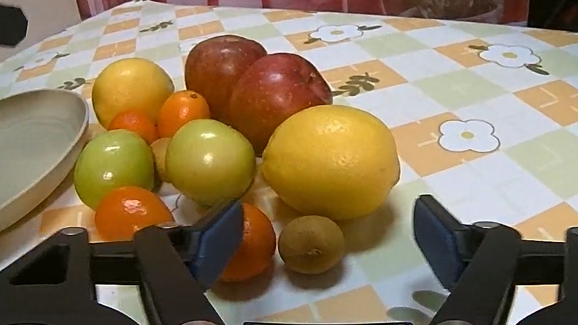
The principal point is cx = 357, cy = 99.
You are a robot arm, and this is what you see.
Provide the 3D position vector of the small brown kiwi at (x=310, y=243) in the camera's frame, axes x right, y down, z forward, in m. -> (-0.008, 0.058, 0.172)
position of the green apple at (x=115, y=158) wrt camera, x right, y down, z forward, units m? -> (-0.113, 0.030, 0.210)
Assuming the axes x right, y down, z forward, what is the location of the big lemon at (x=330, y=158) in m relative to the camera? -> (0.000, 0.024, 0.185)
